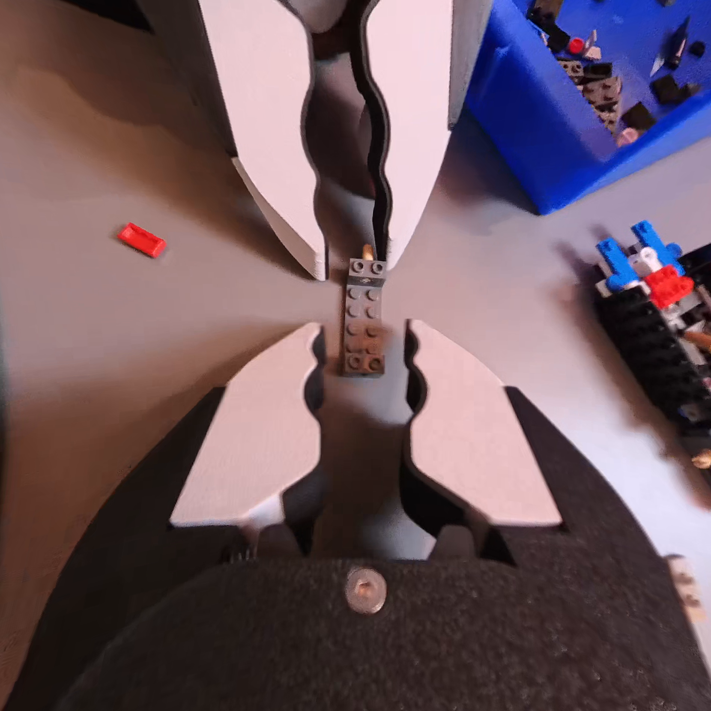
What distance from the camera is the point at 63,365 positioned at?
0.133 metres

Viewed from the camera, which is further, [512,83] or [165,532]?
[512,83]

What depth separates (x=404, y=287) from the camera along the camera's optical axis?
0.157 metres

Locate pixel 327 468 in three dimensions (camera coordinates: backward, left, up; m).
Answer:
(-0.137, 0.011, -0.044)

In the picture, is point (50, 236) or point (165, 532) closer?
point (165, 532)

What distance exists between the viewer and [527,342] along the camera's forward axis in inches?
6.26

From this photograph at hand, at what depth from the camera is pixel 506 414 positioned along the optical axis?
0.276 feet

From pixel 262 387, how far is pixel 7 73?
0.196 meters

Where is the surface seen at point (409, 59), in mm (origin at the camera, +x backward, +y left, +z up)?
(-101, -16, 89)

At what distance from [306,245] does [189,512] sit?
0.098 m

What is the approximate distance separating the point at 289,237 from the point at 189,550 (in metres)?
0.106

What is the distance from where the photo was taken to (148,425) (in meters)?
0.133

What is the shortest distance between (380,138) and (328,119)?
7.3 cm

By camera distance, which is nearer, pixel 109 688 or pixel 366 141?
pixel 109 688

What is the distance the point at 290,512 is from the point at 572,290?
0.168 meters

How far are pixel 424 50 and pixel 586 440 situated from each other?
0.532 ft

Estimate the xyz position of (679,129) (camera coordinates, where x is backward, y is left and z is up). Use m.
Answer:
(-0.120, -0.118, 0.083)

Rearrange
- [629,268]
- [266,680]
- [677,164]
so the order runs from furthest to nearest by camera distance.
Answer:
[677,164] → [629,268] → [266,680]

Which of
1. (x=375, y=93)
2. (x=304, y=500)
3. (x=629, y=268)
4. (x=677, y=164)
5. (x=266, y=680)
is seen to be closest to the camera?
(x=266, y=680)

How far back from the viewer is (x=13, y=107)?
0.500 ft

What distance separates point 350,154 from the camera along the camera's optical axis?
168 millimetres

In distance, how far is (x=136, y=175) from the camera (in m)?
0.153

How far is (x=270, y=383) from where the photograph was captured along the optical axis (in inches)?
3.78
